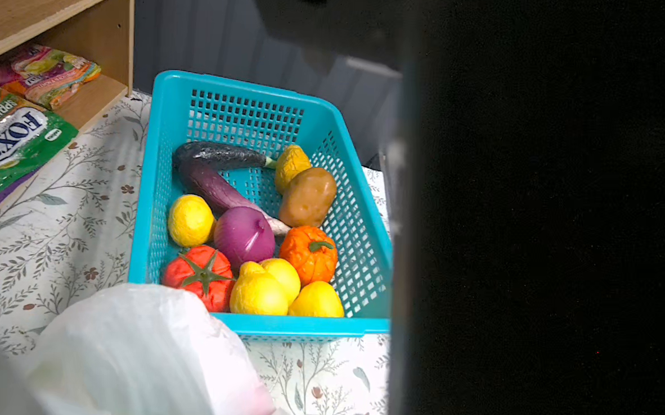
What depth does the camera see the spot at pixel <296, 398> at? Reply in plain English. Depth: 37.9 cm.
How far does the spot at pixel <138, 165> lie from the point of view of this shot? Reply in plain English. Roughly 49.0 cm.
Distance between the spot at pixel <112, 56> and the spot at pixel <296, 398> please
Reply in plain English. The distance is about 52.2 cm.
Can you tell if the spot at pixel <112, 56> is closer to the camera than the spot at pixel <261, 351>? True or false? false
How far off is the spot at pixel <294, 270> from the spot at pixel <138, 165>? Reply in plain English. About 26.9 cm apart.
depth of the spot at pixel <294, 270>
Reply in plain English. The depth is 41.3 cm.
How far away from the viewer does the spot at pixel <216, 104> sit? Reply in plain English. The depth is 51.8 cm.
